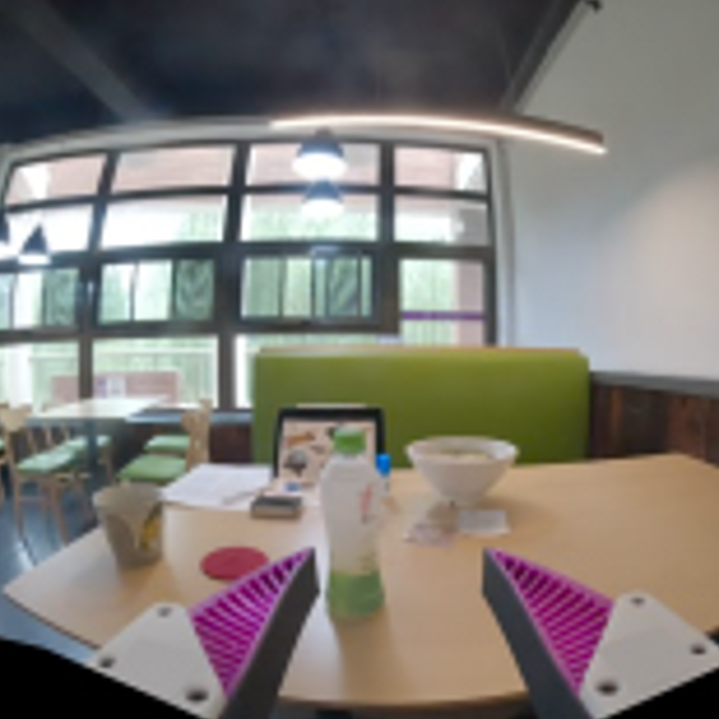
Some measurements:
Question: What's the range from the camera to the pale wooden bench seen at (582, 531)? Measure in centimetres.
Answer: It's 50 cm away.

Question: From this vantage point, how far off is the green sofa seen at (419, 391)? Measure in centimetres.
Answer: The camera is 144 cm from the green sofa seen at (419, 391).

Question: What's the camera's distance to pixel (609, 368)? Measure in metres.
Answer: Looks like 1.69 m.

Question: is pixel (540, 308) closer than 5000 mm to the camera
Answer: yes

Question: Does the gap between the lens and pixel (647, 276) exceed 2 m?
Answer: no

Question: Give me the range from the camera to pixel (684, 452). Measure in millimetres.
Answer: The depth is 835 mm.

